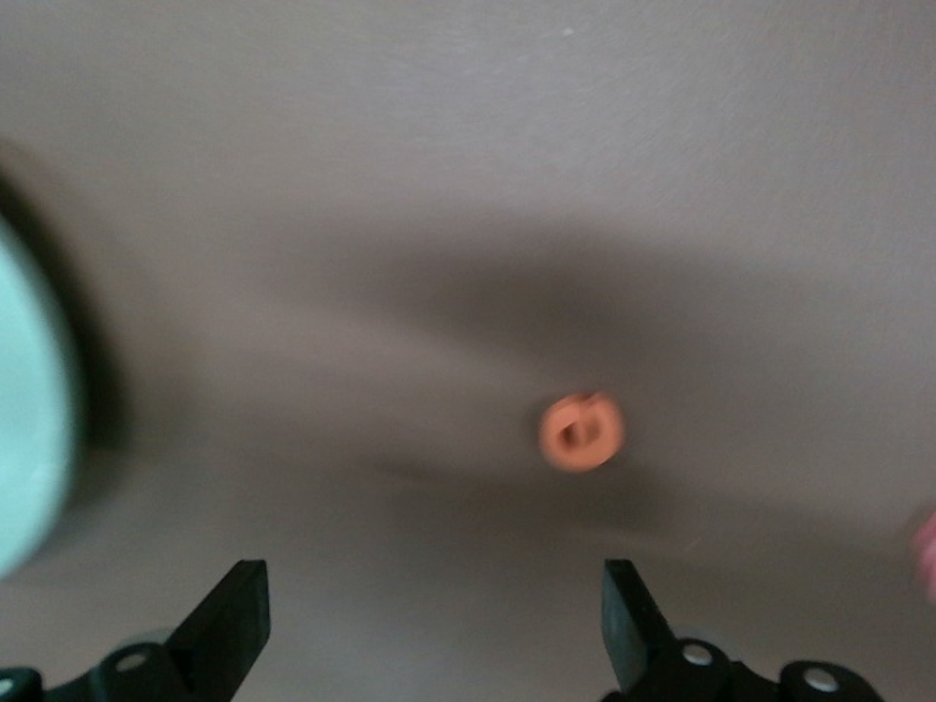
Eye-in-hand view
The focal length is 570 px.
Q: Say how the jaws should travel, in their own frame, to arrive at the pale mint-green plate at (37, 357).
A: Left 5.5 inches, up 2.3 inches and forward 1.3 inches.
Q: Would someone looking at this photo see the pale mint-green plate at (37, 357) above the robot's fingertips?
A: Yes.
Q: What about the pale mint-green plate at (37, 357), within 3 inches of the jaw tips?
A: No.
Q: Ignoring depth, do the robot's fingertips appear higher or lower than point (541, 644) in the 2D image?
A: Higher.
